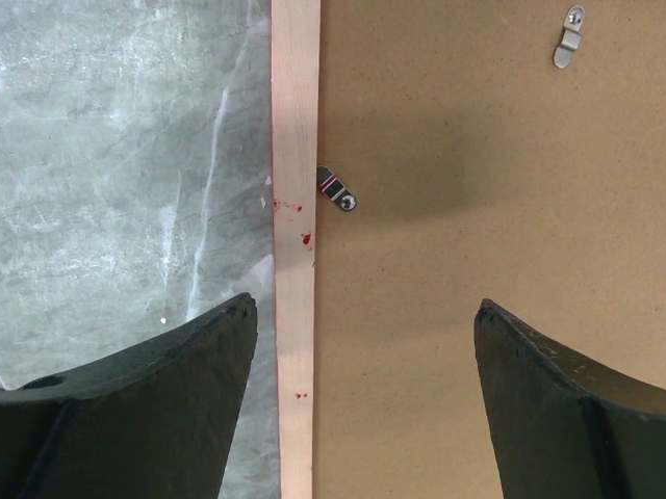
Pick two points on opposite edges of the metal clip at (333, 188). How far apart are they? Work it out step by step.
True span ≈ 2.1 cm
Edges: (317, 172), (354, 208)
Span in pixels = sqrt((354 - 317)^2 + (208 - 172)^2) = 52 px
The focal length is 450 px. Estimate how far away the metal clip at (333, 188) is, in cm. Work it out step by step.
Depth = focal length * true span / span in pixels = 450 * 2.1 / 52 = 18.2 cm
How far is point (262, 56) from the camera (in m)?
0.159
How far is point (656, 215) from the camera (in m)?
0.227
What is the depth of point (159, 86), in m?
0.154
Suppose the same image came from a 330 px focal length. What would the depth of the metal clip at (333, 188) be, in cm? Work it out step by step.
Depth = focal length * true span / span in pixels = 330 * 2.1 / 52 = 13.3 cm
